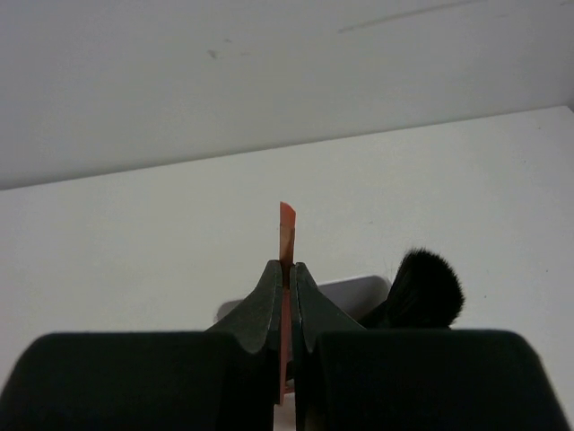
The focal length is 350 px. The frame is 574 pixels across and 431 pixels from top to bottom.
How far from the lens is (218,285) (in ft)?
1.143

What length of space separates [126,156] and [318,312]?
444 millimetres

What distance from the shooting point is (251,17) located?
34.4cm

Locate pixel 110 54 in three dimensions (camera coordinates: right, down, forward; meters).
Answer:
(-0.189, -0.171, 0.360)

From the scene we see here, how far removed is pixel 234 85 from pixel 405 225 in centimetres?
24.4

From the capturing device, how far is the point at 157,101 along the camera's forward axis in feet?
1.324

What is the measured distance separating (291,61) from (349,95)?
0.269 ft

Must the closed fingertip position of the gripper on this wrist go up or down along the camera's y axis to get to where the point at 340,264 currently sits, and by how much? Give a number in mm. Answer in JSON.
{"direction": "down", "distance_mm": 22}

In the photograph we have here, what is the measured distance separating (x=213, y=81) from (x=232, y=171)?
0.109 metres

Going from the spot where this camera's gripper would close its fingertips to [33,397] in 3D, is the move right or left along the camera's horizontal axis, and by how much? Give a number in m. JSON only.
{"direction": "left", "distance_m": 0.020}

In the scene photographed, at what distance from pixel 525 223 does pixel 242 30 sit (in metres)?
0.343

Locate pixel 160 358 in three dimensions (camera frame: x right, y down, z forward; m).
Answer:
(-0.012, 0.013, 0.033)

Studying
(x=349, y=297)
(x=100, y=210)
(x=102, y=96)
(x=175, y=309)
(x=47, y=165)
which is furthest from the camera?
(x=47, y=165)

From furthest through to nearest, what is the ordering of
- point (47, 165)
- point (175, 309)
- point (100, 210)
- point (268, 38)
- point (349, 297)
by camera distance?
1. point (47, 165)
2. point (100, 210)
3. point (268, 38)
4. point (175, 309)
5. point (349, 297)

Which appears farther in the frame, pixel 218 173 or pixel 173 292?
pixel 218 173

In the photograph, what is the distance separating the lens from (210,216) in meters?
0.404

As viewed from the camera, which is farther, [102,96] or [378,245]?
[102,96]

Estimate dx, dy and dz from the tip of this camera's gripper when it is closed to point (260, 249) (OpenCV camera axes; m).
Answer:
(-0.032, 0.009, 0.220)

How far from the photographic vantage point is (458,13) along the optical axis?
1.173 feet

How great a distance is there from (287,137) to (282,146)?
0.61 inches

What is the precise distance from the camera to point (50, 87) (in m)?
0.381

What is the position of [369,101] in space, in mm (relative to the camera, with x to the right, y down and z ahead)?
(92, -143, 427)

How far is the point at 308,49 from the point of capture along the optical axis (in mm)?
373

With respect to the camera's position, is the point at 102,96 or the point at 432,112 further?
the point at 432,112

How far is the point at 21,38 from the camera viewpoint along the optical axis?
1.122ft

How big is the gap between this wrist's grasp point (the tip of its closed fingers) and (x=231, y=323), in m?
0.065

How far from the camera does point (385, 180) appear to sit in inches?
16.05
